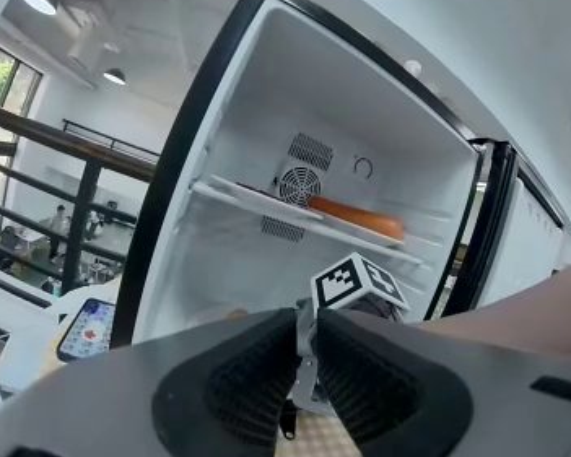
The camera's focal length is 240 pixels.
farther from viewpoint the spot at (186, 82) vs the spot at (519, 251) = spot at (186, 82)
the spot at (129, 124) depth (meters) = 4.11
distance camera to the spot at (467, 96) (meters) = 1.30
